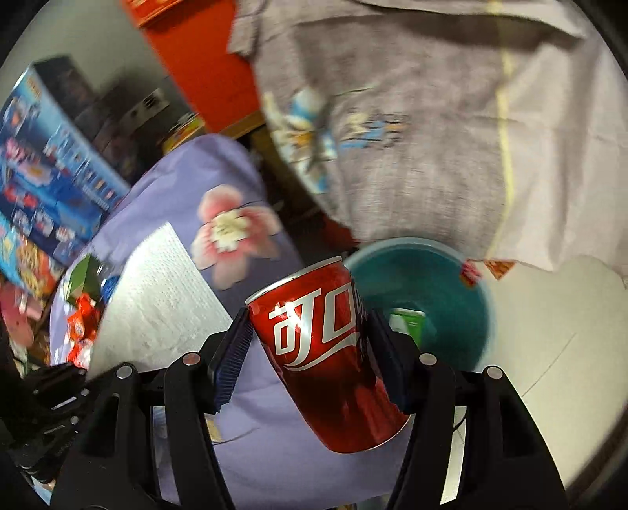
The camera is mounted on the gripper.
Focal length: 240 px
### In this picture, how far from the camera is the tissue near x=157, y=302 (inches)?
5.4 in.

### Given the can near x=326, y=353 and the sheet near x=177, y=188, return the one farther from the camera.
The sheet.

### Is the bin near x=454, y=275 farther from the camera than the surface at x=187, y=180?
No.

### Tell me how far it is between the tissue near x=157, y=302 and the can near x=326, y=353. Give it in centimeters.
12.0 cm.

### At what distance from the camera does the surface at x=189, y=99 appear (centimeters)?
42.7 cm.

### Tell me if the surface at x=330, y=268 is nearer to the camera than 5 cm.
No.

